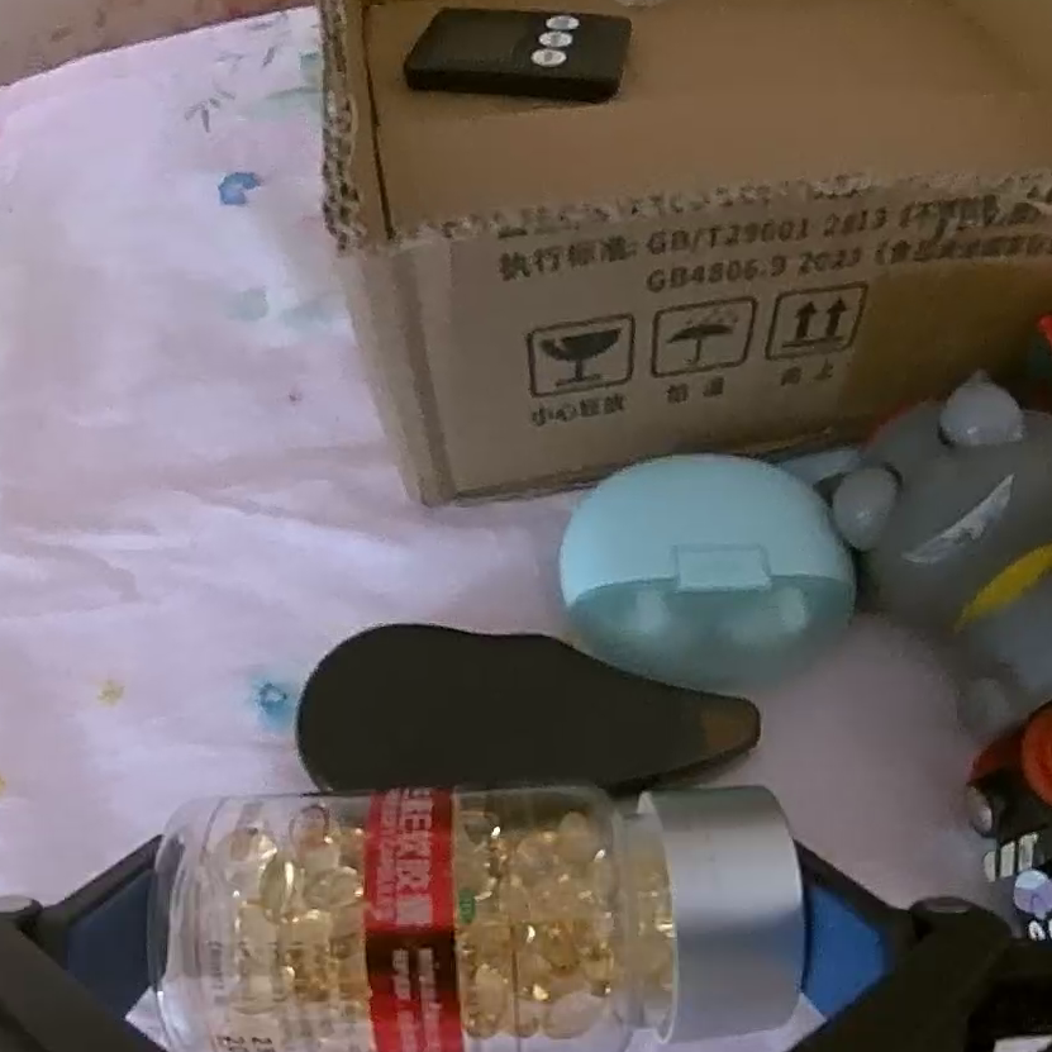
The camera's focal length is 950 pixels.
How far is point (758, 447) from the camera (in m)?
0.20
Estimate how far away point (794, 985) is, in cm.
11.6
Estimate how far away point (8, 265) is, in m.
0.26
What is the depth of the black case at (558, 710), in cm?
17.9
